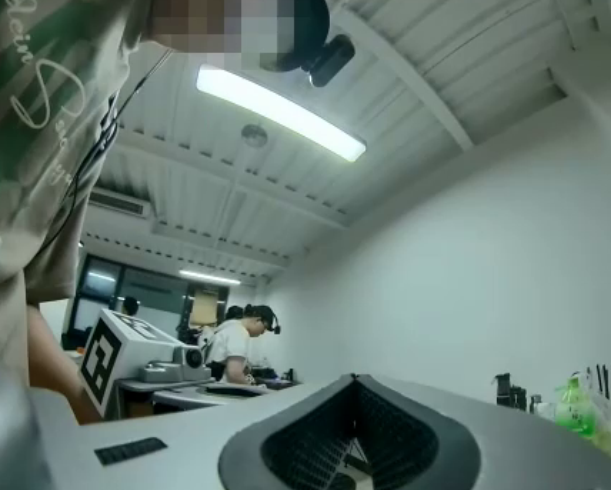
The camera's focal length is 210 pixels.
<question>0.5 m: is the spot at (517, 352) farther than that from the camera? (Y/N)</question>
<answer>Y</answer>
<question>Of the two, the spot at (401, 266) and the spot at (550, 266), which one is farther back?</question>
<answer>spot at (401, 266)</answer>
<question>Need depth of the spot at (397, 249) from the camera. [meters] Just the number.</question>
<answer>1.88</answer>
<question>Estimate the camera's range to the spot at (433, 339). [meters] Just the number.</question>
<answer>1.29</answer>
<question>Depth estimate for the spot at (294, 230), please. [meters] Just the number.</question>
<answer>3.34</answer>
<question>How far does the spot at (401, 266) sit from the spot at (550, 266), in meters? Just the number.</question>
<answer>1.17</answer>
